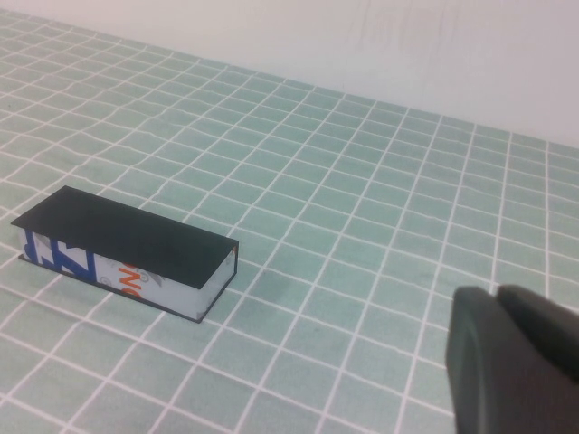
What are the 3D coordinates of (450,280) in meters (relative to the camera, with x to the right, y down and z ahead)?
(0.154, 0.049, 0.519)

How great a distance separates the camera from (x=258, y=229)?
1.833 feet

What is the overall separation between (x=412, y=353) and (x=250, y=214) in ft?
0.749

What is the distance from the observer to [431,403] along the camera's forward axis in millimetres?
401

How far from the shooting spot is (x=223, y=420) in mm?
373

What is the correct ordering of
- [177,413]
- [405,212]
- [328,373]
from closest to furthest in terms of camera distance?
1. [177,413]
2. [328,373]
3. [405,212]

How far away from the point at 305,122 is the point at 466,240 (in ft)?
1.013

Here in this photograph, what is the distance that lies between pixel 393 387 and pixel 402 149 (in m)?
0.403

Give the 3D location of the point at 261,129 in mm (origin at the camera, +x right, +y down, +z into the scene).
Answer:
(-35, -136, 750)

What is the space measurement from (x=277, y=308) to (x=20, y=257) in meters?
0.233

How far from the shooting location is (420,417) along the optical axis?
0.390 meters

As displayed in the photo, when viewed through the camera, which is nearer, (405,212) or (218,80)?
(405,212)

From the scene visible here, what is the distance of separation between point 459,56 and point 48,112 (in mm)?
572

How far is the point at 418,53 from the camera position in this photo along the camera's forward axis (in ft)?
2.654

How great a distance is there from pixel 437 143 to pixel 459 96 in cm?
10.7

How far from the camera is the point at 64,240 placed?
1.483 feet

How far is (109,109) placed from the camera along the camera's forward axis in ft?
2.486

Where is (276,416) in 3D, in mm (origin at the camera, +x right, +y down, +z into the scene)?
(-8, 130, 380)

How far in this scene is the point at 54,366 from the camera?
394 millimetres

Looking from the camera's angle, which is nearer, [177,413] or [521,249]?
[177,413]

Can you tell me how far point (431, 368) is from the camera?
428 millimetres

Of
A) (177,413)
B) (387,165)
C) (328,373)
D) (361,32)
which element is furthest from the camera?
(361,32)

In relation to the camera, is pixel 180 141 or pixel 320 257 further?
pixel 180 141
